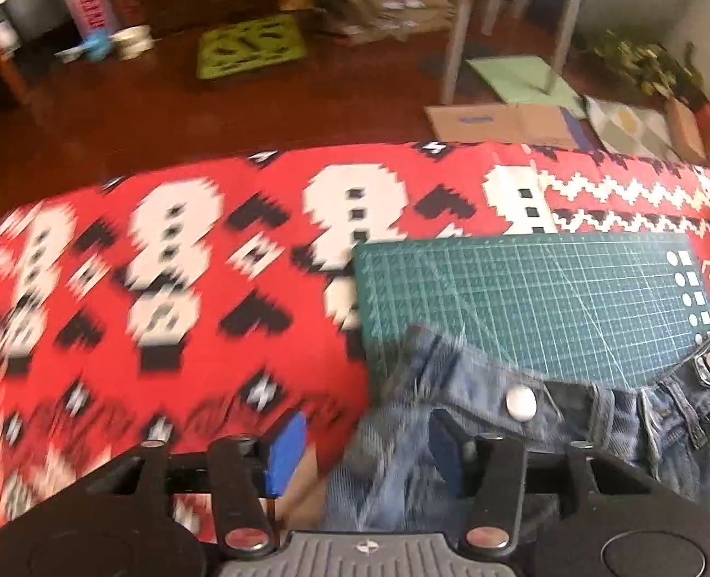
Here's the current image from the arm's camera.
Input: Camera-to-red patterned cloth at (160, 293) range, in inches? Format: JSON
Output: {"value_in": 9.7}
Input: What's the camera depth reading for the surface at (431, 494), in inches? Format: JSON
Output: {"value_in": 7.3}
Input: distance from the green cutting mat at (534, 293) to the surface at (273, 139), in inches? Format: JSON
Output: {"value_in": 34.5}
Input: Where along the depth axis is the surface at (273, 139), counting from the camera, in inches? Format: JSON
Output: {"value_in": 38.2}
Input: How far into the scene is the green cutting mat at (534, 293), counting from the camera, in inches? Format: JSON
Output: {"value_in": 9.7}
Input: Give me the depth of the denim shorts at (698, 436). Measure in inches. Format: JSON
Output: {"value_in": 7.4}
